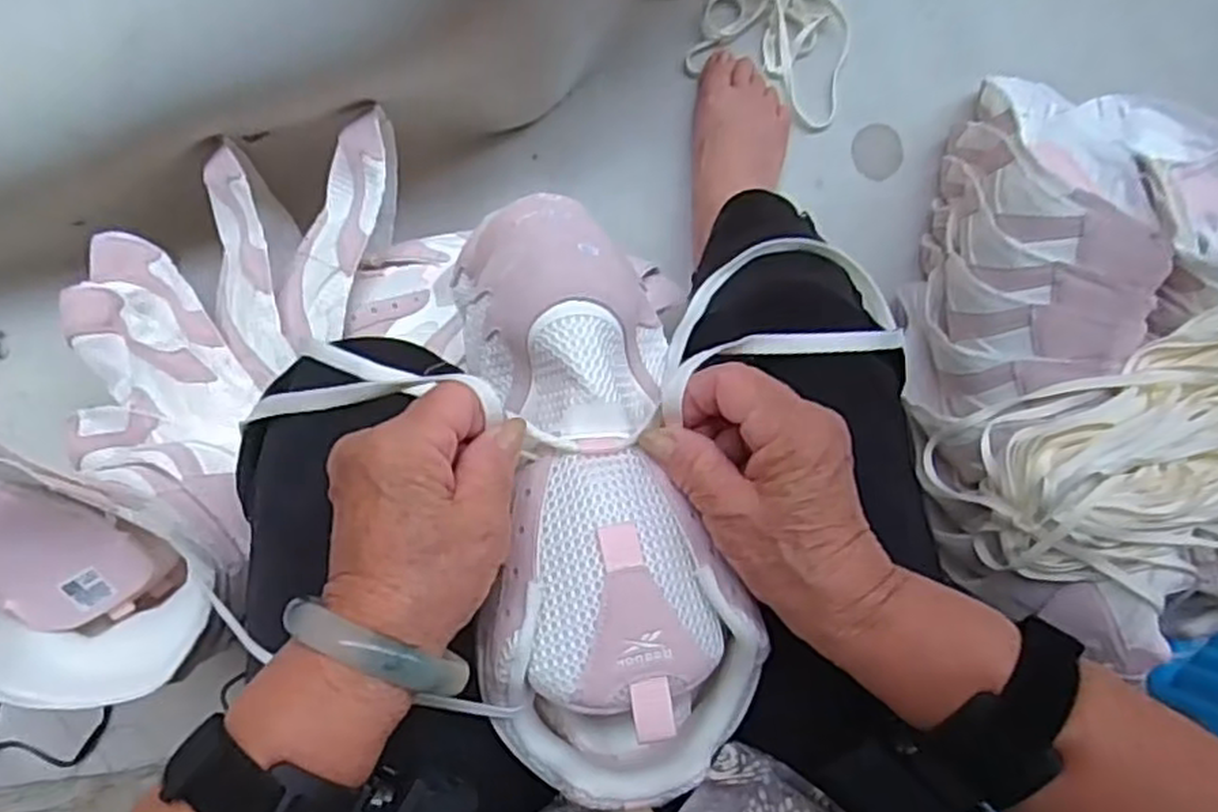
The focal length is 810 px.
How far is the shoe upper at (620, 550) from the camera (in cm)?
35.4
